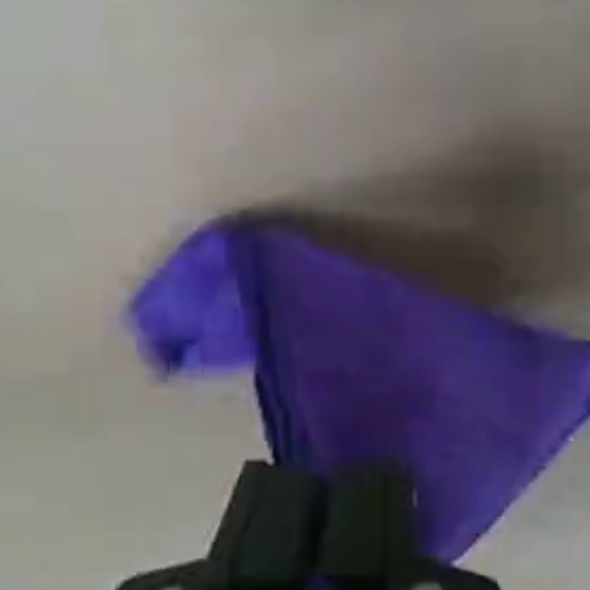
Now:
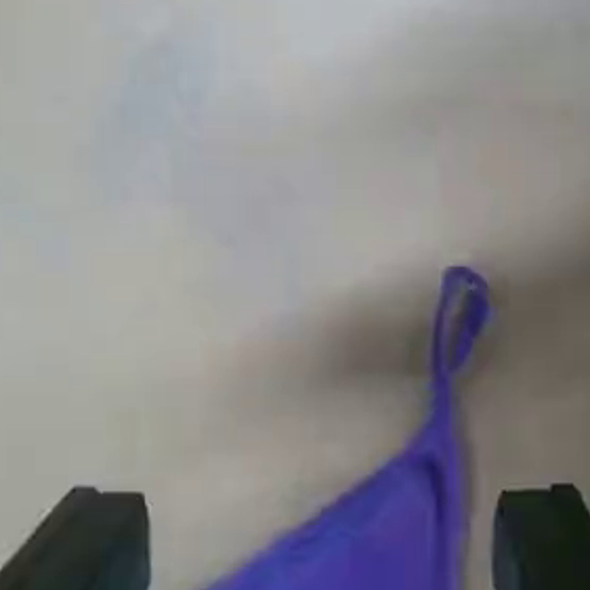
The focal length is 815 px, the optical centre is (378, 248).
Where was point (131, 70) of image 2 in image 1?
out of view
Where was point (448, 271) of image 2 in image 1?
out of view
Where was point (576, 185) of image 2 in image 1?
out of view
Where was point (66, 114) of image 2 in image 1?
out of view
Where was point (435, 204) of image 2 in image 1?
out of view
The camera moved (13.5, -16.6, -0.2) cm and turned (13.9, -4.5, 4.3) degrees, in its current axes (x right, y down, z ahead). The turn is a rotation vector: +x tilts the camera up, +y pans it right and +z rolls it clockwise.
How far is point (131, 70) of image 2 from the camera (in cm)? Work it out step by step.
In image 1: out of view, so can't triangulate
Depth by eye ≈ 22.7 cm
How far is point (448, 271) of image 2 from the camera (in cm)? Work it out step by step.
In image 1: out of view, so can't triangulate
Depth by eye ≈ 22.6 cm
